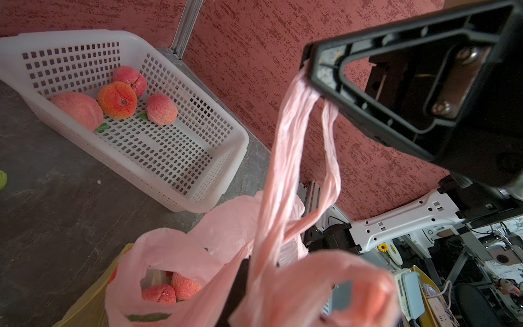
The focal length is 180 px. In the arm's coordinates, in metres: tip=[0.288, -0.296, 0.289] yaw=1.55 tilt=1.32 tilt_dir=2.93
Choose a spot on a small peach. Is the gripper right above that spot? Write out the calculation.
Small peach: at (162, 109)
Going straight down, the gripper lands at: (141, 324)
Offset right in the picture: about -0.109 m, ignoring height (the point only appears right of the landing spot because of the viewpoint)
Offset up in the picture: about 0.332 m
Picture right, in the arm's axes = (cos(yaw), sin(yaw)) = (cos(1.55), sin(1.55)) = (0.021, 1.000)
Picture up, in the arm's axes = (-sin(yaw), cos(yaw)) = (-1.000, 0.021)
Move = offset right * picture right + offset up * picture up = -0.109 * (0.021, 1.000) + 0.332 * (-1.000, 0.021) = (-0.334, -0.102) m
Goal = tip + move = (0.288, -0.296) + (-0.334, -0.102) = (-0.046, -0.398) m
Length of the move = sqrt((-0.334)^2 + (-0.102)^2) = 0.349 m
Lined up (within 0.02 m)? 0.349 >= 0.02, so no
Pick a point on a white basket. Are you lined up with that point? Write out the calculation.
White basket: at (180, 160)
Going straight down, the gripper lands at: (141, 324)
Offset right in the picture: about -0.032 m, ignoring height (the point only appears right of the landing spot because of the viewpoint)
Offset up in the picture: about 0.275 m
Picture right, in the arm's axes = (cos(yaw), sin(yaw)) = (cos(1.55), sin(1.55)) = (0.021, 1.000)
Picture up, in the arm's axes = (-sin(yaw), cos(yaw)) = (-1.000, 0.021)
Move = offset right * picture right + offset up * picture up = -0.032 * (0.021, 1.000) + 0.275 * (-1.000, 0.021) = (-0.276, -0.026) m
Goal = tip + move = (0.288, -0.296) + (-0.276, -0.026) = (0.012, -0.322) m
Length of the move = sqrt((-0.276)^2 + (-0.026)^2) = 0.277 m
Lined up (within 0.02 m)? 0.277 >= 0.02, so no
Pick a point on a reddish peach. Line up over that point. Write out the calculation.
Reddish peach: at (117, 96)
Going straight down, the gripper lands at: (141, 324)
Offset right in the picture: about -0.182 m
Offset up in the picture: about 0.299 m
Picture right, in the arm's axes = (cos(yaw), sin(yaw)) = (cos(1.55), sin(1.55)) = (0.021, 1.000)
Picture up, in the arm's axes = (-sin(yaw), cos(yaw)) = (-1.000, 0.021)
Move = offset right * picture right + offset up * picture up = -0.182 * (0.021, 1.000) + 0.299 * (-1.000, 0.021) = (-0.303, -0.176) m
Goal = tip + move = (0.288, -0.296) + (-0.303, -0.176) = (-0.015, -0.472) m
Length of the move = sqrt((-0.303)^2 + (-0.176)^2) = 0.350 m
Lined up to begin with (within 0.02 m)? 0.350 >= 0.02, so no
